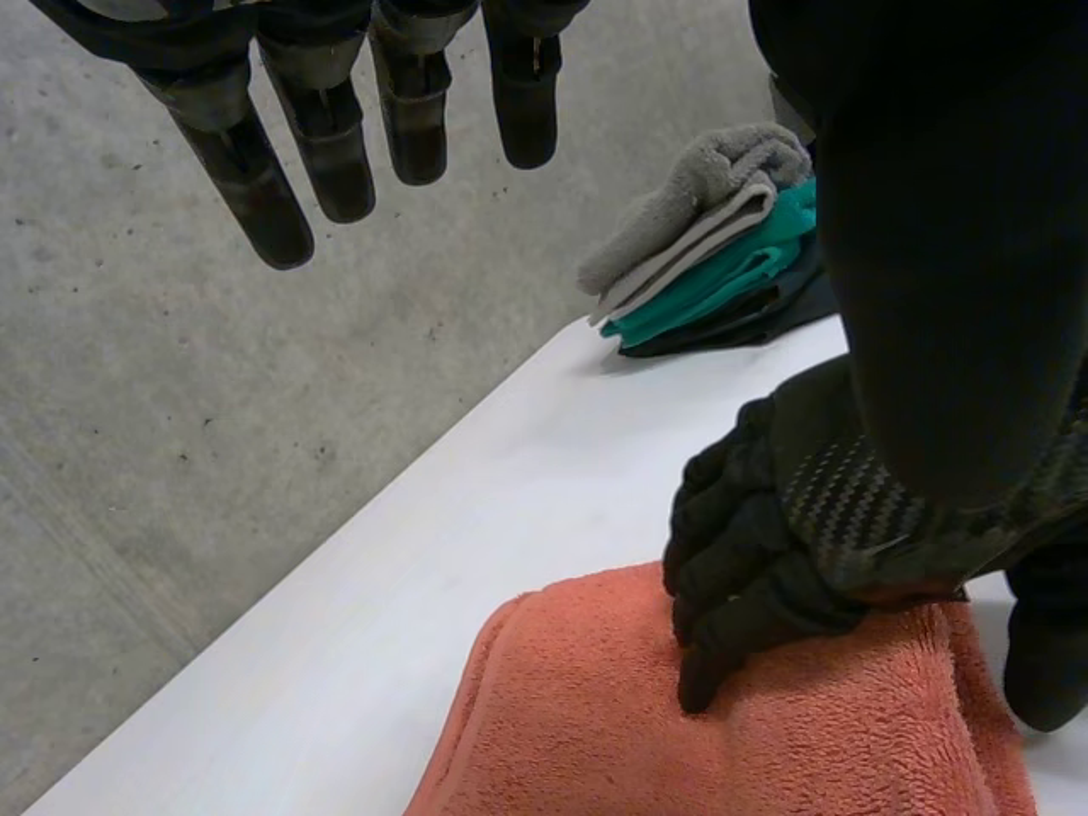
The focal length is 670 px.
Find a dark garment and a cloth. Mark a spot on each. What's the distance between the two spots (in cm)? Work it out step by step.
Dark garment: at (799, 296), depth ≈ 57.1 cm
Cloth: at (731, 160), depth ≈ 55.6 cm
Gap across the image ≈ 12.8 cm
Depth gap = 57.1 - 55.6 = 1.5 cm
Straight-line distance = √(gap across the image² + depth gap²) = √(12.8² + 1.5²) = 12.9 cm
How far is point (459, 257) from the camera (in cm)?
85.9
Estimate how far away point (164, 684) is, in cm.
58.1
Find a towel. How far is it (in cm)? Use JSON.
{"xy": [881, 721], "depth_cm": 19.1}
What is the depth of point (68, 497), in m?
0.545
